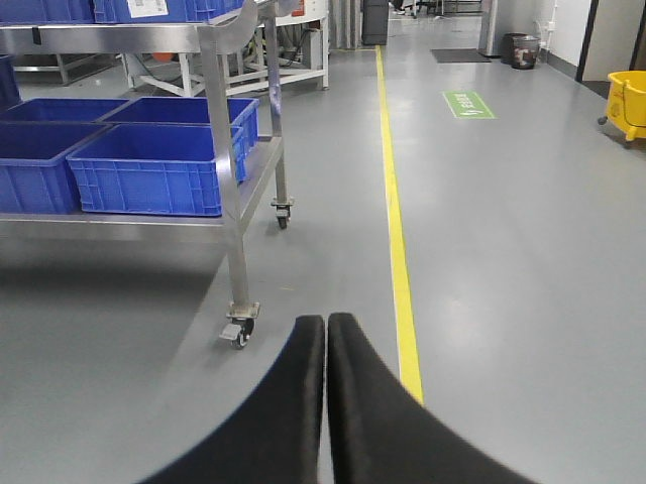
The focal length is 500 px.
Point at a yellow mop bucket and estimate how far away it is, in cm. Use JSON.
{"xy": [628, 101], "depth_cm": 280.4}
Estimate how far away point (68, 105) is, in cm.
188.7
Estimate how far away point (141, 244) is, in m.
2.02
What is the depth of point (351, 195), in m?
2.40
